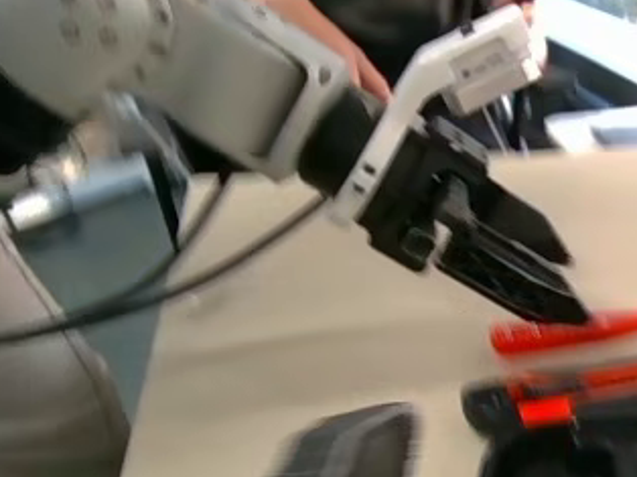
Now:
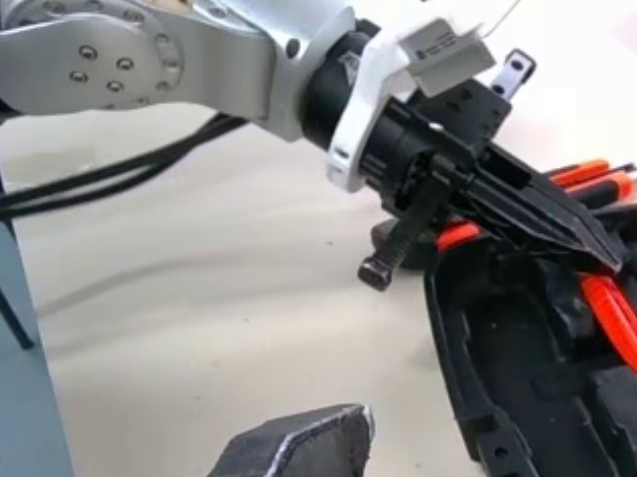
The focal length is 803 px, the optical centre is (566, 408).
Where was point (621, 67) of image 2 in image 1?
out of view
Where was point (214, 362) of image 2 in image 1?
out of view
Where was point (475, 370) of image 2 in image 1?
out of view
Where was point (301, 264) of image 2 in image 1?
hidden
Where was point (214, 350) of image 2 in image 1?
out of view
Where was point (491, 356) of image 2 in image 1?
out of view
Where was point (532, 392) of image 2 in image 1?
out of view
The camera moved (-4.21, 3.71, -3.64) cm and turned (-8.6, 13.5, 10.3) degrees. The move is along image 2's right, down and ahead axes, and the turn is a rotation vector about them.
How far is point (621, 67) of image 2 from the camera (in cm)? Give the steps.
Same point in image 1: out of view, so can't triangulate
Estimated depth ≈ 48.3 cm
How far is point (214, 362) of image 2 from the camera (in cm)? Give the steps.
Same point in image 1: out of view, so can't triangulate
Estimated depth ≈ 31.7 cm
